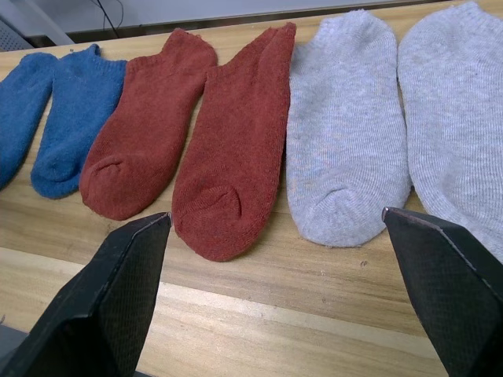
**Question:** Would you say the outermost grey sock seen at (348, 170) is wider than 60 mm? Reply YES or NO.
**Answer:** YES

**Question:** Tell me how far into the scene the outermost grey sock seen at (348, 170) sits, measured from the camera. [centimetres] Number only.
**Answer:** 19.0

